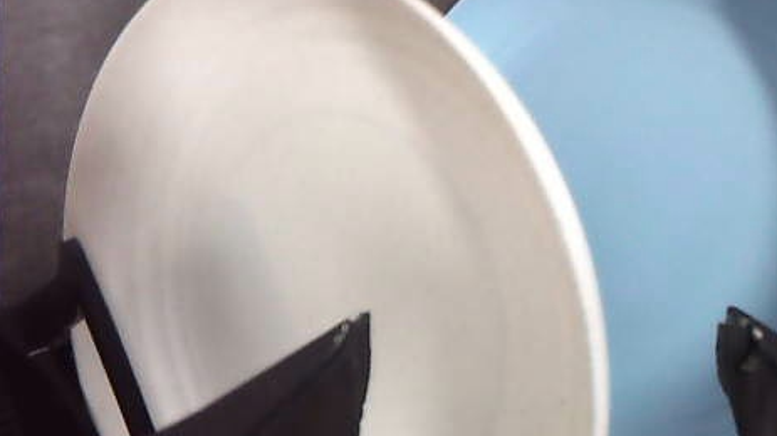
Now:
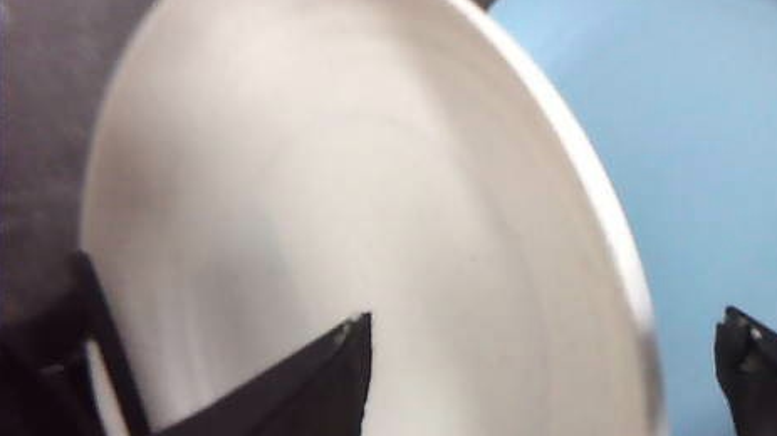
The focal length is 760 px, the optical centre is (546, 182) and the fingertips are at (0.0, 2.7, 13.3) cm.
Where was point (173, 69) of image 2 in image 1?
[151, 70]
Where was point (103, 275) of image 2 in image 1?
[89, 263]
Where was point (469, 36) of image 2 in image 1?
[433, 41]
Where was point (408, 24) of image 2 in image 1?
[377, 29]
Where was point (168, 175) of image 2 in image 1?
[146, 167]
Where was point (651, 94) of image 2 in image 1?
[597, 93]
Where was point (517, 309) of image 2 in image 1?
[479, 282]
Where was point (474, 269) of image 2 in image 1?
[439, 253]
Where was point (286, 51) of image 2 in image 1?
[265, 52]
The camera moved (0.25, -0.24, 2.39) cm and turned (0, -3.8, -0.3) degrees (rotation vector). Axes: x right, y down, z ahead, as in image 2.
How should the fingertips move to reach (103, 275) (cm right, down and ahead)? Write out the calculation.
In image 1: (89, 263)
Lens distortion: small
Corrected for the turn = (89, 263) rotated by (0, 3.8, 0.3) degrees = (155, 258)
Disparity in x = 155 - 103 = 52 px
Pixels from centre = 155 - 546 = -391 px
Depth = (focal length * move right - pixels from centre * move ahead) / disparity = (760 * 0.25 - (-391) * 2.39) / 52 = (190 - (-934.49)) / 52 = 1124.49 / 52 = 21.6 cm
Right of the camera = (x - centre x) * depth / focal length = (103 - 546) * 21.6 / 760 = -12.6 cm
Down from the camera = (y - centre y) * depth / focal length = (275 - 182) * 21.6 / 760 = 2.6 cm
From the fingertips = (right, down, depth) - fingertips = (-12.6, 2.6, 21.6) - (0.0, 2.7, 13.3) = (-12.6, -0.1, 8.3) cm
Would the fingertips close on that exact spot? no
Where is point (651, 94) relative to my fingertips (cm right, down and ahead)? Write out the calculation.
In image 1: (597, 93)
Lens distortion: small
Corrected for the turn = (597, 93) rotated by (0, 3.8, 0.3) degrees = (648, 93)
Disparity in x = 648 - 651 = -3 px, too small to triangulate
Depth ~ 27.6 cm
Right of the camera = (x - centre x) * depth / focal length = (651 - 546) * 27.6 / 760 = 3.8 cm
Down from the camera = (y - centre y) * depth / focal length = (94 - 182) * 27.6 / 760 = -3.2 cm
From the fingertips = (right, down, depth) - fingertips = (3.8, -3.2, 27.6) - (0.0, 2.7, 13.3) = (3.8, -5.9, 14.3) cm
Would the fingertips close on that exact spot? no
